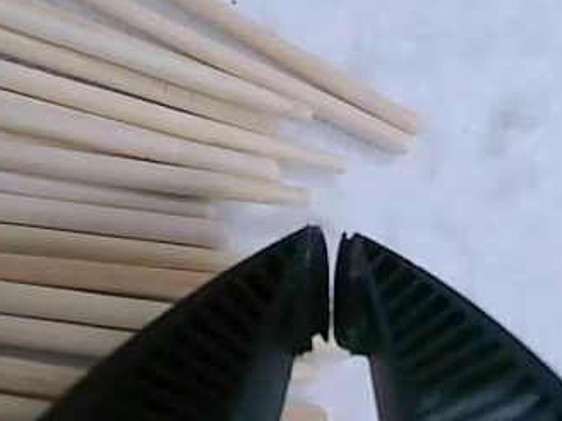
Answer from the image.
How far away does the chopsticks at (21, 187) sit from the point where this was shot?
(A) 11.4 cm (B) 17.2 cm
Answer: B
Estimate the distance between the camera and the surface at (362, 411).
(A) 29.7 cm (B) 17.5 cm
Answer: B
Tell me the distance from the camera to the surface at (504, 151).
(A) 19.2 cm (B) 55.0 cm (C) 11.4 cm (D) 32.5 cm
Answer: A
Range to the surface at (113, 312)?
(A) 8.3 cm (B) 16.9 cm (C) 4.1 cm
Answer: B
